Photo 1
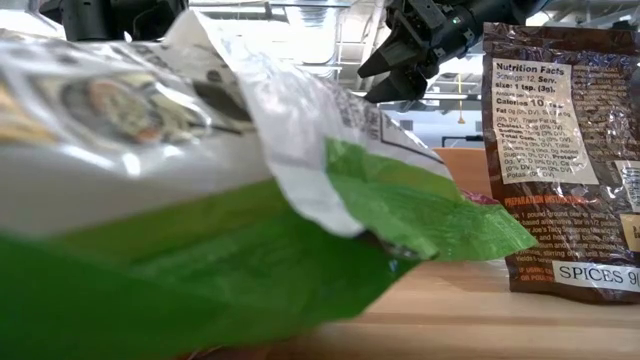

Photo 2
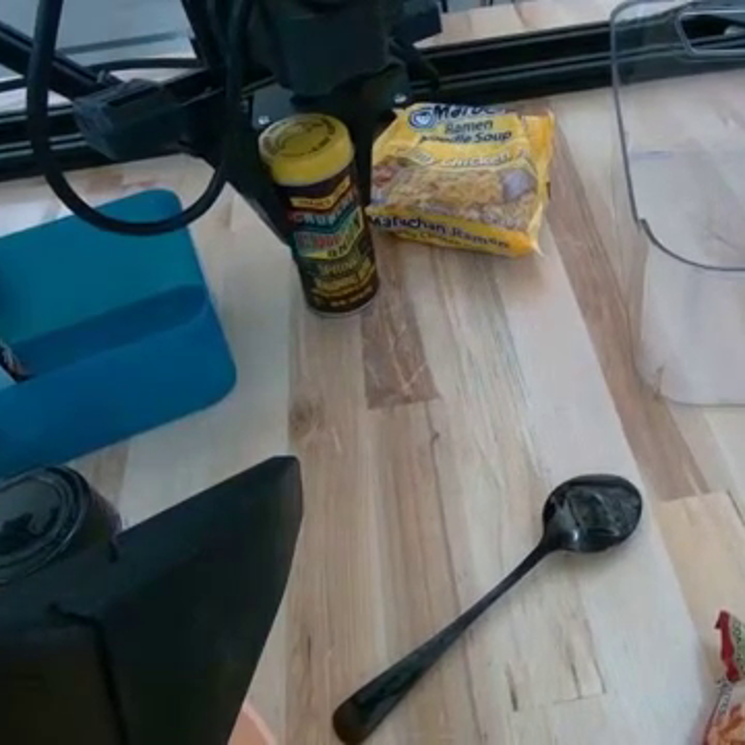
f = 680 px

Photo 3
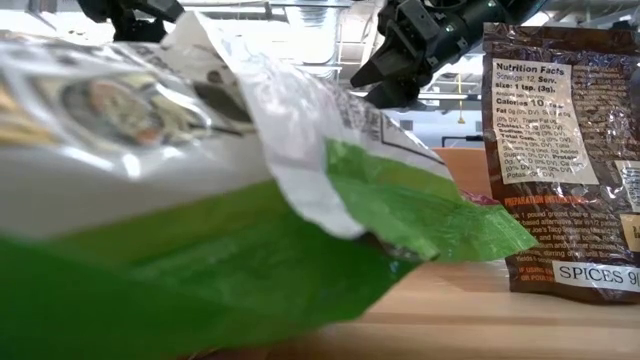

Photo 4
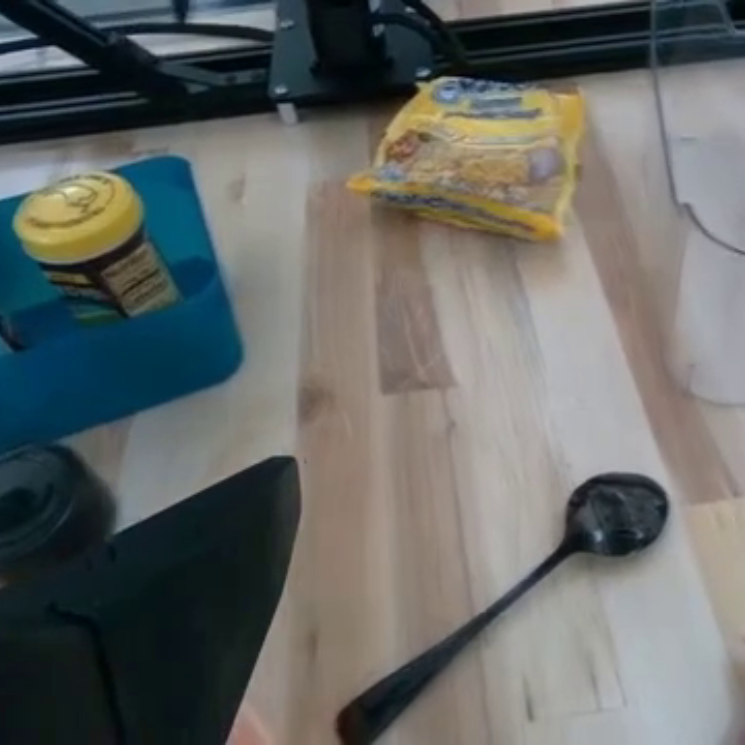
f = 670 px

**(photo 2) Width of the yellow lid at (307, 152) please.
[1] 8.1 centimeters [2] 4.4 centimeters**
2

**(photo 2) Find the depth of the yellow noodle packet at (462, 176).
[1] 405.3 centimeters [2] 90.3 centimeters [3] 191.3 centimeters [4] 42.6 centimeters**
4

